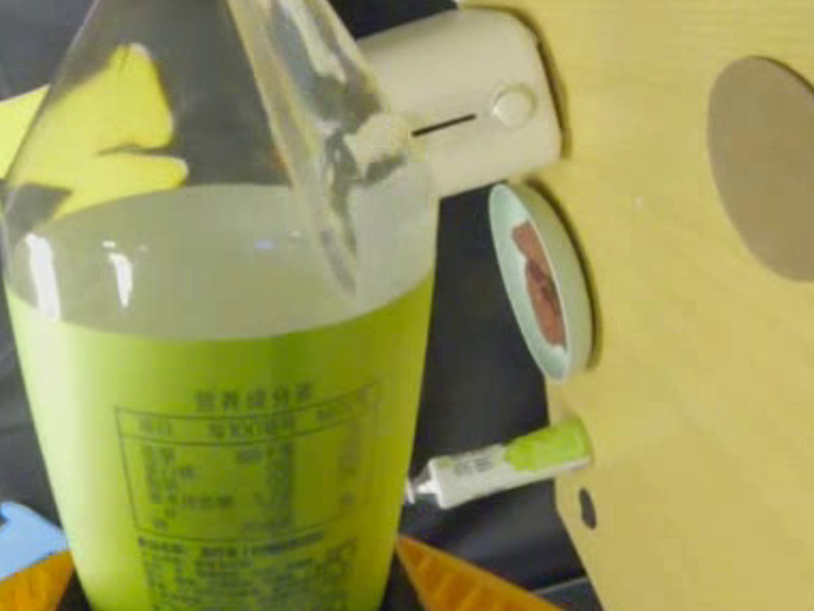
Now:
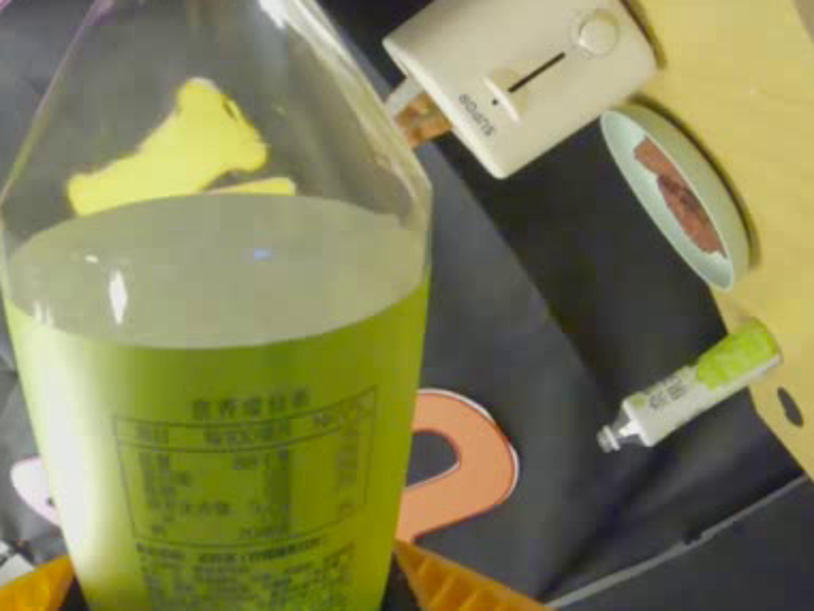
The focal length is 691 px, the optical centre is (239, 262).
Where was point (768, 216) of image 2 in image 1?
[616, 322]
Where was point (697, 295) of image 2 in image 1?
[530, 381]
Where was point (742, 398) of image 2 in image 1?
[545, 488]
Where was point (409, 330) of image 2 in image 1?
on the gripper
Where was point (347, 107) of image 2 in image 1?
moved
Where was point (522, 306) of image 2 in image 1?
hidden
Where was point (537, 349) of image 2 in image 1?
hidden
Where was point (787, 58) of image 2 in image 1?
[683, 174]
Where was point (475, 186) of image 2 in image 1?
hidden
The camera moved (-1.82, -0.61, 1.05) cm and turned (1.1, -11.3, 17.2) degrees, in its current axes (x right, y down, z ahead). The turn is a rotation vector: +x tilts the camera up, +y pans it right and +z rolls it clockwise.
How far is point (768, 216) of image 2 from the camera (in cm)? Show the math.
Same point in image 1: (616, 322)
Lens distortion: too large to triangulate
Depth ≈ 47.3 cm
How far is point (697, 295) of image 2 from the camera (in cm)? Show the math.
Same point in image 1: (530, 381)
Lens distortion: too large to triangulate
Depth ≈ 73.9 cm
